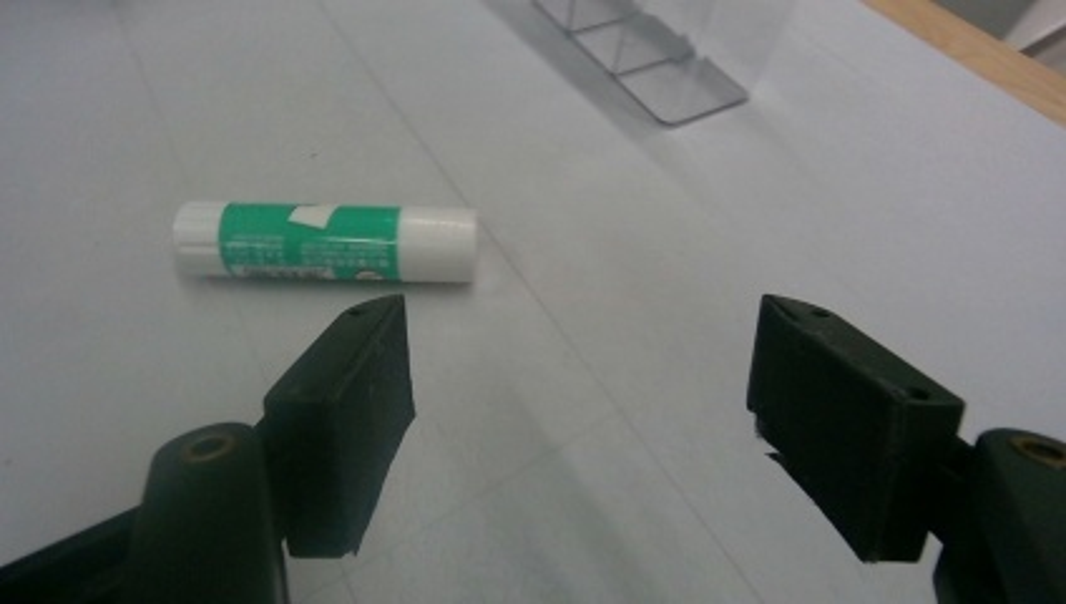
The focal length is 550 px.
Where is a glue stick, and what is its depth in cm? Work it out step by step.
Position in the image: (237, 240)
Edge pixels: (174, 237), (473, 245)
Size in pixels = √((473 − 174)² + (245 − 237)²) = 299 px
Real size ≈ 9.5 cm
Depth = focal length × real size ÷ size in pixels = 550 × 9.5 ÷ 299 = 17.5 cm
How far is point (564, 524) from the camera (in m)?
0.156
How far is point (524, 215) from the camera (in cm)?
21.8
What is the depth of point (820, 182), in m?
0.244
